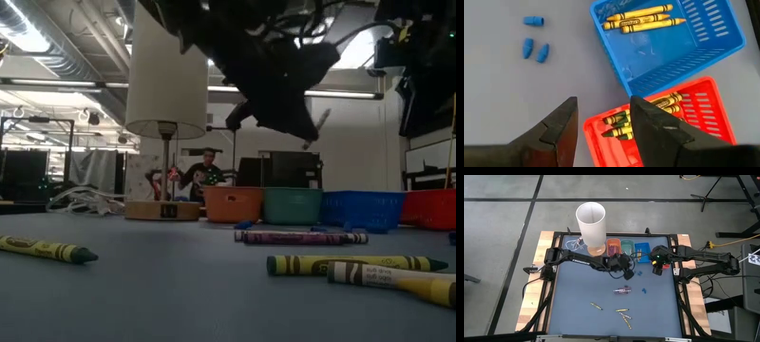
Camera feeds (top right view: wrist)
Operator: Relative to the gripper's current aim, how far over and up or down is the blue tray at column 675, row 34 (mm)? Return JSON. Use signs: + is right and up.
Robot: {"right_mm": 113, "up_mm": 15}
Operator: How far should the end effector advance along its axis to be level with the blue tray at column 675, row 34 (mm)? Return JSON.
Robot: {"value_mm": 170}
